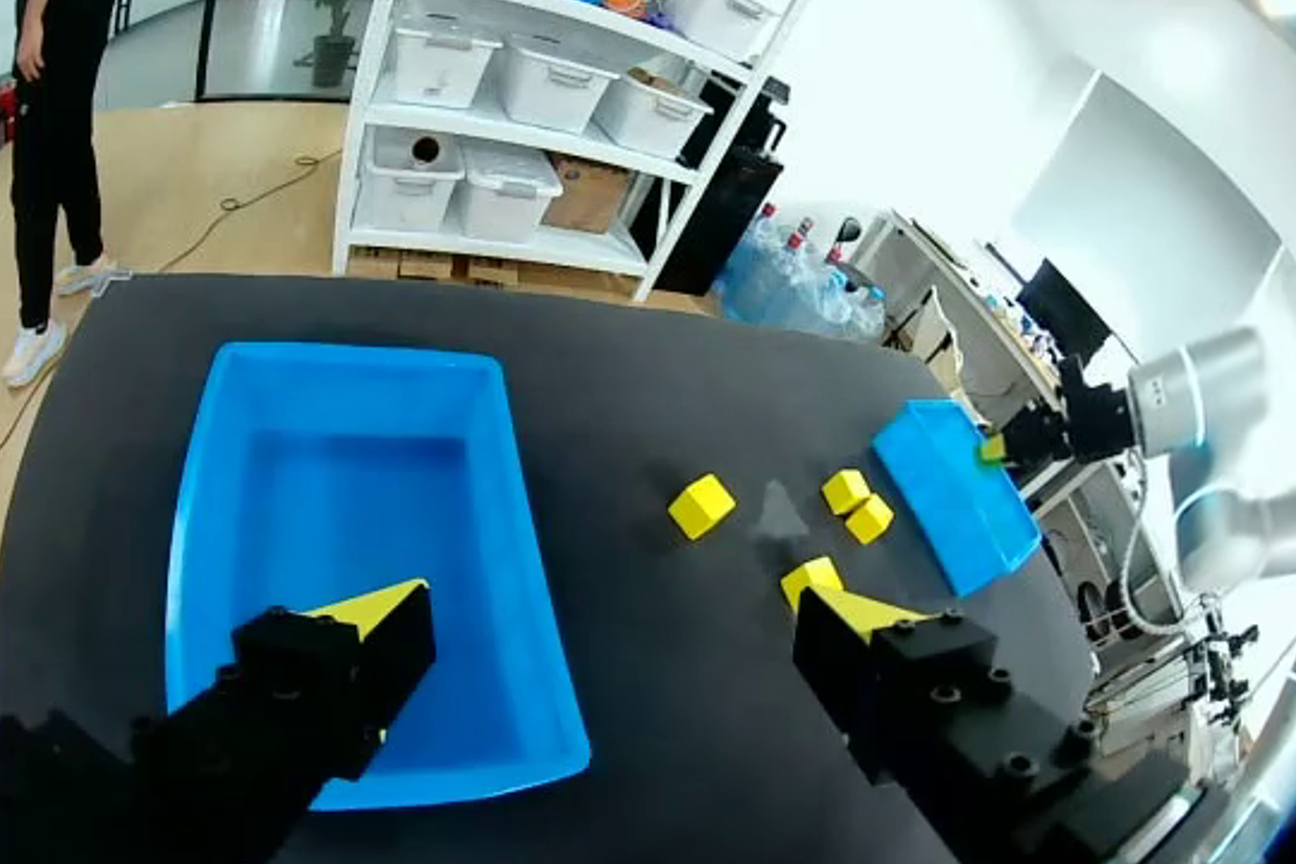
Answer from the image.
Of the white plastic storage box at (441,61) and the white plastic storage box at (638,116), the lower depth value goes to the white plastic storage box at (441,61).
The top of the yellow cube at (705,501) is three centimetres above the table.
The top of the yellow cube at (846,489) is three centimetres above the table.
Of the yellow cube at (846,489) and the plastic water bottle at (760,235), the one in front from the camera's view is the yellow cube.
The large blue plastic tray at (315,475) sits twenty-six centimetres from the camera.
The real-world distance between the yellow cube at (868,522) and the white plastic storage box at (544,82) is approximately one hundred thirty-three centimetres.
